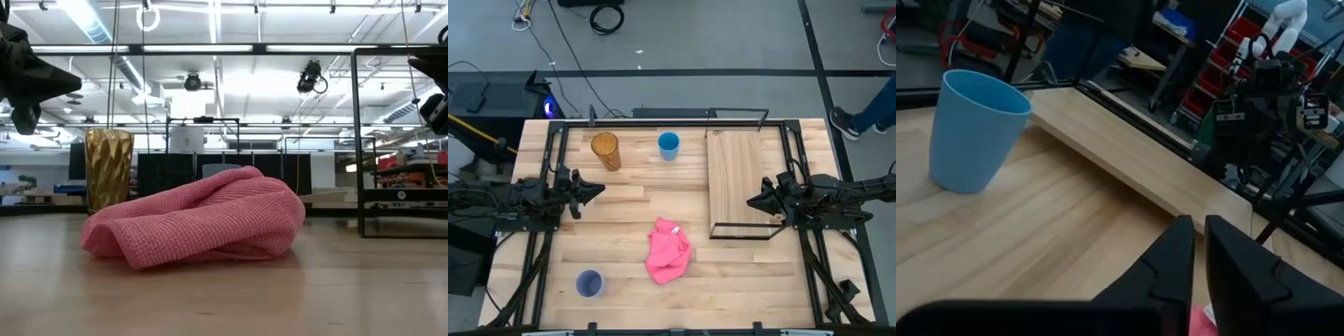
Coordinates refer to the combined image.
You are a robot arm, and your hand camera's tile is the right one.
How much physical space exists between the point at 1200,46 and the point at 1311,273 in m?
4.074

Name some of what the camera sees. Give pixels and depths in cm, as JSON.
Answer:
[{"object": "blue cup", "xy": [977, 129], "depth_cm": 32.7}]

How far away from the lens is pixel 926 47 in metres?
3.016

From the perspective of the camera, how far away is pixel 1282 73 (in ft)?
1.778

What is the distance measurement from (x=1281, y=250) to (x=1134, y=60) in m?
1.879

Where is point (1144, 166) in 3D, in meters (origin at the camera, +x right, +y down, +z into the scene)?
(0.039, -0.002, 0.533)

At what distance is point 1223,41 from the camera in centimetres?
416.5

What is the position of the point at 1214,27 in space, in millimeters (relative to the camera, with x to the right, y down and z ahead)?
(1200, -1769, 4344)

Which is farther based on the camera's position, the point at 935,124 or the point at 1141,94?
the point at 1141,94

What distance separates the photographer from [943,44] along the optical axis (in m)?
2.921

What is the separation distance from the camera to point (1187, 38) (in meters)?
4.325

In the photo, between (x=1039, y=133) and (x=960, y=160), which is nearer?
(x=960, y=160)

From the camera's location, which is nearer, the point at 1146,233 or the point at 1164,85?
the point at 1146,233

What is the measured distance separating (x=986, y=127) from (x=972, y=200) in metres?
0.080

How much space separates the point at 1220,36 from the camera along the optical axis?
13.809 ft

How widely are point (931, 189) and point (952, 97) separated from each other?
9.4 cm

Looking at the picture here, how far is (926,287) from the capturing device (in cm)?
27.0

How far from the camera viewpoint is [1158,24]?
4.343 m
